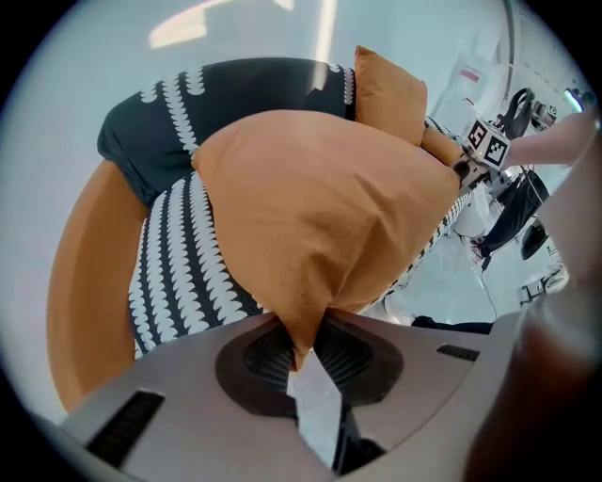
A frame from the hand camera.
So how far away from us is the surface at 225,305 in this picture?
19.9 cm
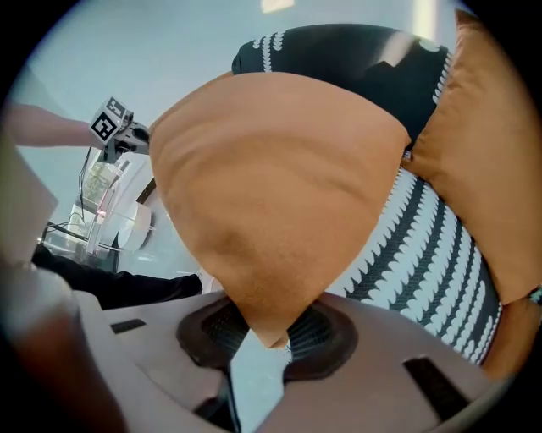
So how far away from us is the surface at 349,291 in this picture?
14.4 cm
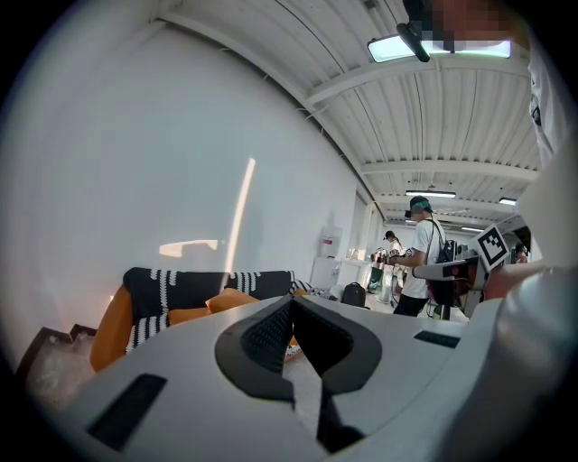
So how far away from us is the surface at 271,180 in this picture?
128.9 cm
